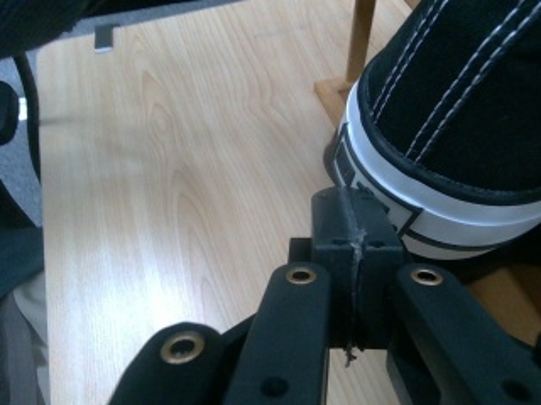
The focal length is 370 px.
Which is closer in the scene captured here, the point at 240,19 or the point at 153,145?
the point at 153,145

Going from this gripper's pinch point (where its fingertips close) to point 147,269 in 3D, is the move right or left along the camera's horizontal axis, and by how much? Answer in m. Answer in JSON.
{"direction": "left", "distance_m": 0.124}

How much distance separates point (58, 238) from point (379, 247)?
0.343 meters

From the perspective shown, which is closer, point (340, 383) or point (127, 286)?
point (340, 383)

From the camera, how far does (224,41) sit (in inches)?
18.48

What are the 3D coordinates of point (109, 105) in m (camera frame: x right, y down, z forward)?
(-0.178, -0.108, 0.425)

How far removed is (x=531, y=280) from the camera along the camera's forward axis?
0.968ft

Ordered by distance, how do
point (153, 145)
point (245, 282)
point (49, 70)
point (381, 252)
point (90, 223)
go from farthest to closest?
point (49, 70) > point (153, 145) > point (90, 223) > point (245, 282) > point (381, 252)

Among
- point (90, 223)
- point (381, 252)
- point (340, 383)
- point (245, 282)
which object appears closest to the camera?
point (381, 252)

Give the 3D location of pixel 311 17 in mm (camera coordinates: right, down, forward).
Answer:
(56, -248, 486)

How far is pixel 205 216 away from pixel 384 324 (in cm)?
28.1

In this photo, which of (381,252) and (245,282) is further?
(245,282)

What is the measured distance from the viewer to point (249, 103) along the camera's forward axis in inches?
16.33

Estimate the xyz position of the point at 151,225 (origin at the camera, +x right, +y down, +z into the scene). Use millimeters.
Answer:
(-108, 21, 348)

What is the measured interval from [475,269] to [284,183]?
0.186 meters

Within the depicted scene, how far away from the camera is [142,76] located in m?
0.446

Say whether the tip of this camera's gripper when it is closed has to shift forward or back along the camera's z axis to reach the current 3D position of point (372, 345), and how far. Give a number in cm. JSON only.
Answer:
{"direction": "back", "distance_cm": 2.8}

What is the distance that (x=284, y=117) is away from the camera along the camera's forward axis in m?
0.402

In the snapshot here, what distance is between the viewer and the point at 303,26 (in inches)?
18.80

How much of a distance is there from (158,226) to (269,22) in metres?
0.311

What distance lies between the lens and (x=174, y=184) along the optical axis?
0.368 meters

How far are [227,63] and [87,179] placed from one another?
0.207 metres

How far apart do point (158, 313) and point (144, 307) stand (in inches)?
0.49

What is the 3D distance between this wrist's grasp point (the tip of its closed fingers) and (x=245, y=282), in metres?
0.217

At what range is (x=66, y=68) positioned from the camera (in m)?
0.458

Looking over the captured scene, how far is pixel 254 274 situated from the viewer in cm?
31.8

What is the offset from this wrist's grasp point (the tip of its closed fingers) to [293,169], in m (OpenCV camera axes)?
(0.004, -0.039, 0.257)
